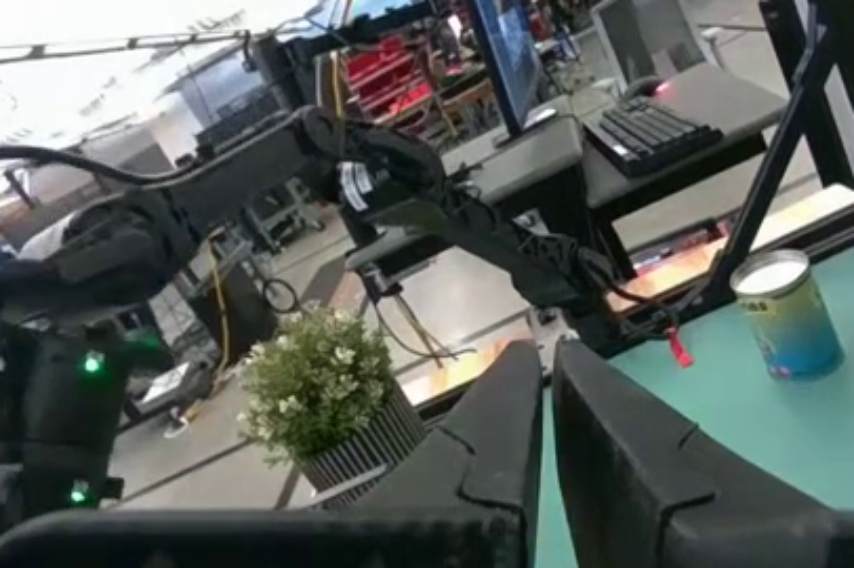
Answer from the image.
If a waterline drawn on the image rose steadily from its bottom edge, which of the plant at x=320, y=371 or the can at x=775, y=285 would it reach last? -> The can
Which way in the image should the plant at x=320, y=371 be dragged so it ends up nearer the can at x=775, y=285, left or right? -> Right
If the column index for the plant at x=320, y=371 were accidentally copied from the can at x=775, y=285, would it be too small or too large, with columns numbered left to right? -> Too large
